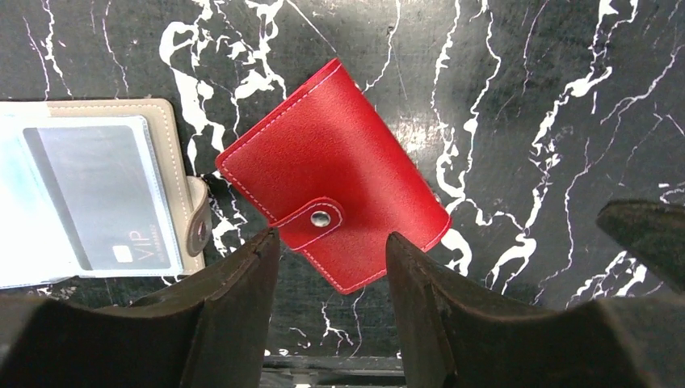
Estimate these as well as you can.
Query: In this image, how far are the gripper's fingertips from the tan wallet at (104,203), in cm? Write numbers in words.
Result: Thirteen centimetres
Query: Would the tool's pointing direction hit within 3 centimetres of the snap strap at (315,221)? Write 1 for yes and 0 for no.
Result: 1
Query: what's the forward distance to the snap strap at (315,221) from the fingertips along the approach axis
Give it in cm. Write numbers in words.
Result: Two centimetres
